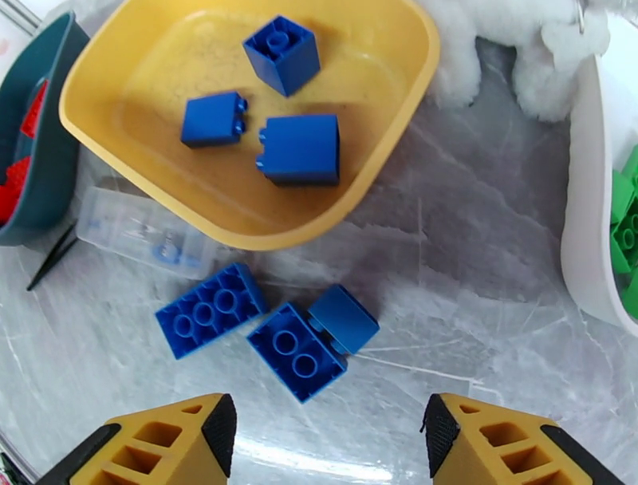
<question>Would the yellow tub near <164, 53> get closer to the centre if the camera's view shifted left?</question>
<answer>yes</answer>
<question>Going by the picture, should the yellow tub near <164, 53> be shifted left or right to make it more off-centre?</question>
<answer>left</answer>
